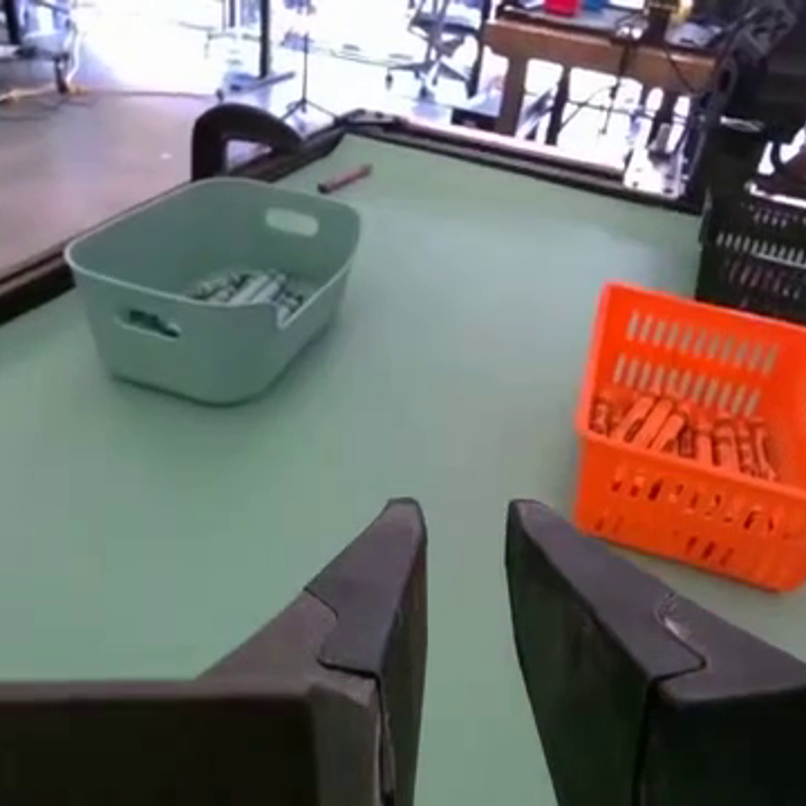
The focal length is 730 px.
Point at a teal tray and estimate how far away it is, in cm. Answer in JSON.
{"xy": [200, 348], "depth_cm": 32.3}
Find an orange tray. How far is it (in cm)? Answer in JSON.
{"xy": [742, 368], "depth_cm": 38.4}
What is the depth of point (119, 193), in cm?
273.9
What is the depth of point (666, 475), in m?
0.268
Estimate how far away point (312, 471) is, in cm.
32.8
